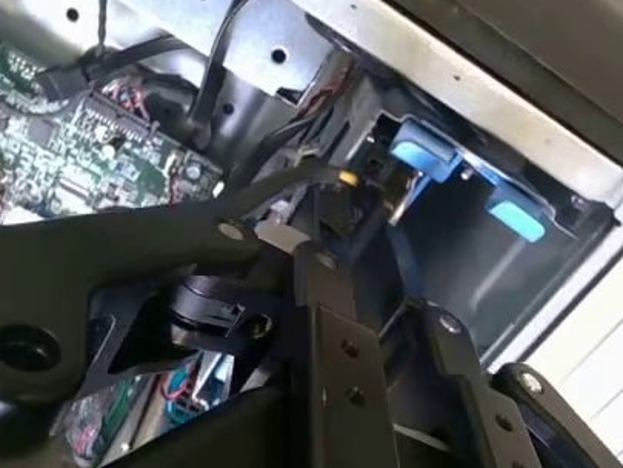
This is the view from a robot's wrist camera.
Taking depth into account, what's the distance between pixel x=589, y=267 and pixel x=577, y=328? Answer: around 0.226 m
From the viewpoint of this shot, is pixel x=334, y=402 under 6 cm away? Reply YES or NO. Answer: NO
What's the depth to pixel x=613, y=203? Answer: around 0.152 m
